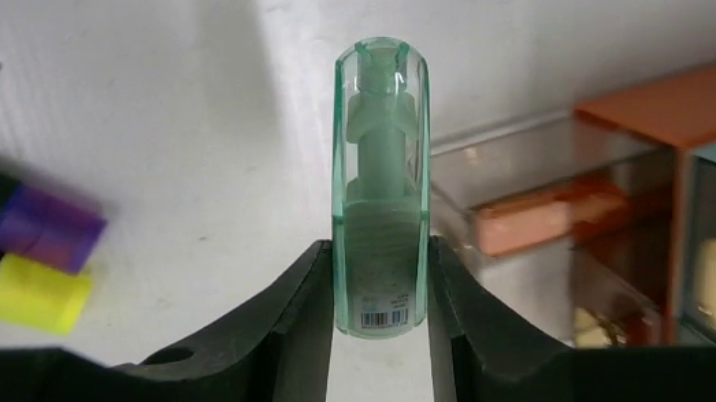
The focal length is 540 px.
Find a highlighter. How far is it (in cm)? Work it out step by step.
Location: (7, 216)
Edges: (9, 252), (34, 189)
Apparent size = √((34 - 9)² + (252 - 189)²) = 68 px
Real size ≈ 2.4 cm
Depth = focal length · real size / apparent size = 540 · 2.4 / 68 = 19.1 cm
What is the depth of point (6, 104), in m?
0.188
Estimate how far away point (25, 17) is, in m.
0.182
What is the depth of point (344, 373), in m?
0.285
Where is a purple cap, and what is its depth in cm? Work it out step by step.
Location: (40, 227)
Edges: (34, 260), (60, 199)
Apparent size = √((60 - 34)² + (260 - 199)²) = 66 px
Real size ≈ 2.4 cm
Depth = focal length · real size / apparent size = 540 · 2.4 / 66 = 19.6 cm
